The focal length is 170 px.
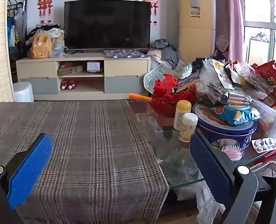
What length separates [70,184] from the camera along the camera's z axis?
0.33 metres

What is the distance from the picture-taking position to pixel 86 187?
1.104 feet

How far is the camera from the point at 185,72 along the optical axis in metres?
1.64

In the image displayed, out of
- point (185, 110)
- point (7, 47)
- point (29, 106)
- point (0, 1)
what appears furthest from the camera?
point (7, 47)

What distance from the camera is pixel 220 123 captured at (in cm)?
48.6

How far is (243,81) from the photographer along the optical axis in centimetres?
57.4

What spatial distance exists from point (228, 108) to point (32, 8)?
2373mm

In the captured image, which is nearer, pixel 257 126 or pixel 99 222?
pixel 99 222

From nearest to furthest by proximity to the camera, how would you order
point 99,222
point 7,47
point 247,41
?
point 99,222 → point 7,47 → point 247,41

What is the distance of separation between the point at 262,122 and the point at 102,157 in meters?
0.55

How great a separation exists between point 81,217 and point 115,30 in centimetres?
196.1

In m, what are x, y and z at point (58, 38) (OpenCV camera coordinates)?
(-0.907, -0.824, 1.664)

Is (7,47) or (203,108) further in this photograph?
(7,47)

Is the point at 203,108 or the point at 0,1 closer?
the point at 203,108

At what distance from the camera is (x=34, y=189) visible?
29.7cm

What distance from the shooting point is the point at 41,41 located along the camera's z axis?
58.66 inches

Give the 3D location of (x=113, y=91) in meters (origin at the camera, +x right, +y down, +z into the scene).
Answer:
(-0.258, -0.208, 1.772)

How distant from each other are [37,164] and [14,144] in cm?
45.1

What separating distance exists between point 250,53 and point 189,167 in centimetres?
215.9

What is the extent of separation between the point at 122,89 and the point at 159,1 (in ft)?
4.26

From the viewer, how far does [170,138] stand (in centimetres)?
54.7

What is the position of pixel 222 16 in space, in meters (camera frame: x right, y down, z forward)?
(1.080, -1.103, 1.663)

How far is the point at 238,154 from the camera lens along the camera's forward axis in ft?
1.39
